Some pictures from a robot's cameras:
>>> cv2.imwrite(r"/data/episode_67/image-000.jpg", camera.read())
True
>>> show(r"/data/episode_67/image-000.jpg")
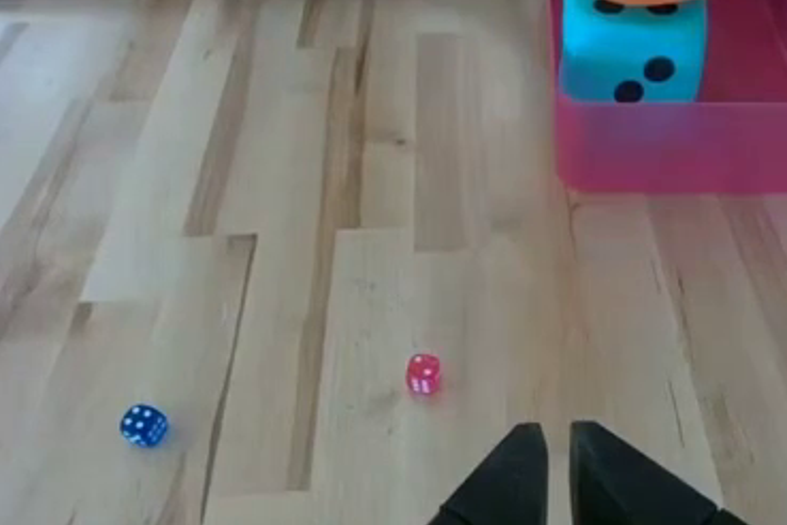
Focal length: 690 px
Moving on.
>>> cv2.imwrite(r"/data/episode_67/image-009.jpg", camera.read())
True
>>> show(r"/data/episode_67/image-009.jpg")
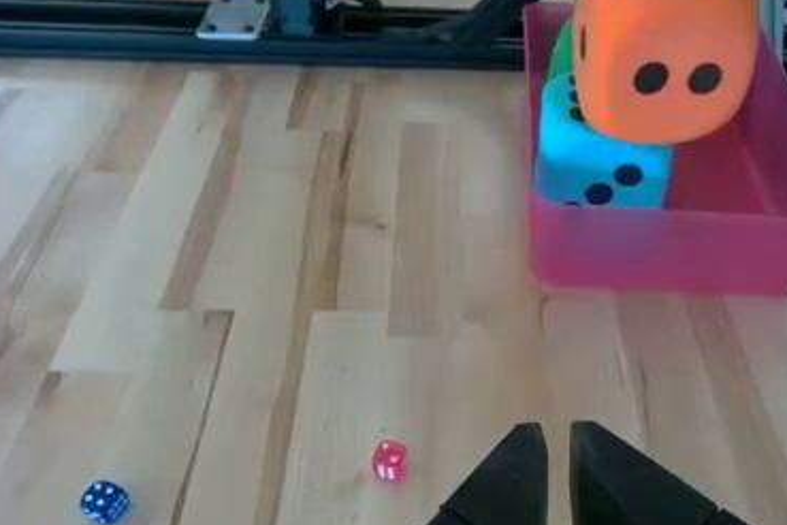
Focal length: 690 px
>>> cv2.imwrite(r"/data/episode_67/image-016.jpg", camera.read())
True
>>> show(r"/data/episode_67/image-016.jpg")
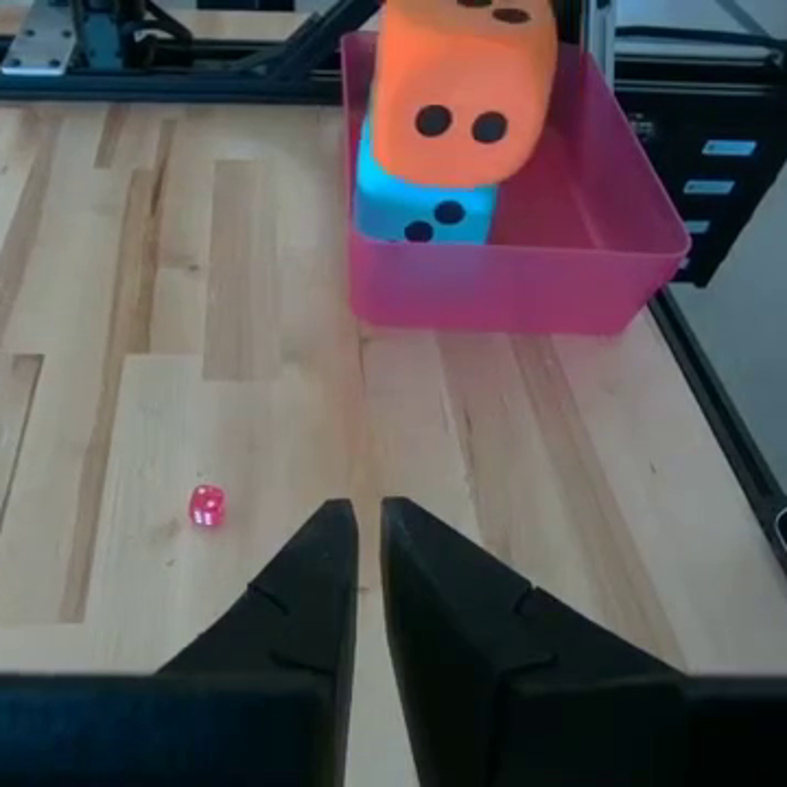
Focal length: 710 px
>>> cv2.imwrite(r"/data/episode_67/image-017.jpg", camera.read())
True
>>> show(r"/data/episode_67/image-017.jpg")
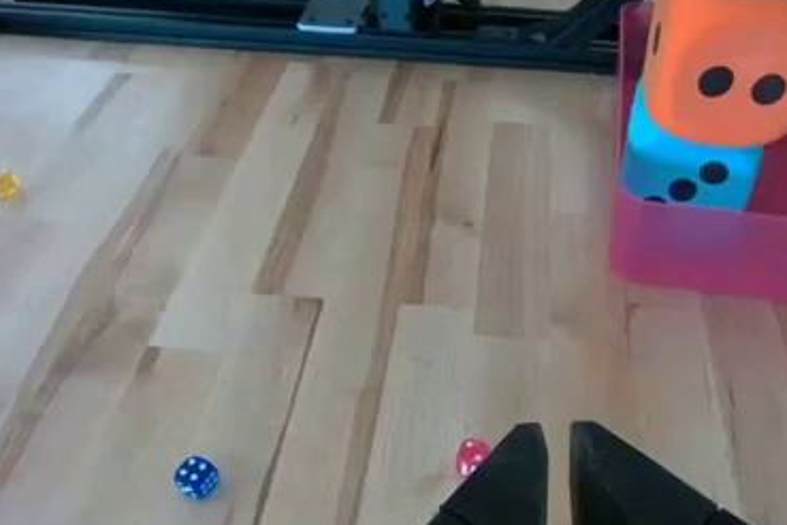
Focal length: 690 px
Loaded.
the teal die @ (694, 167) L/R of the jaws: right
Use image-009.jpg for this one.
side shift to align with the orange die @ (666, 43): right by 7.3 cm
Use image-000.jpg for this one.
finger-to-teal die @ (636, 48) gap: 32.2 cm
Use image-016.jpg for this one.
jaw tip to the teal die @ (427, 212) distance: 32.3 cm
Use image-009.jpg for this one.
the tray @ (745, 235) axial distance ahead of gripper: 28.7 cm
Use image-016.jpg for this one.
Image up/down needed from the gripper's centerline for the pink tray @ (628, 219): up
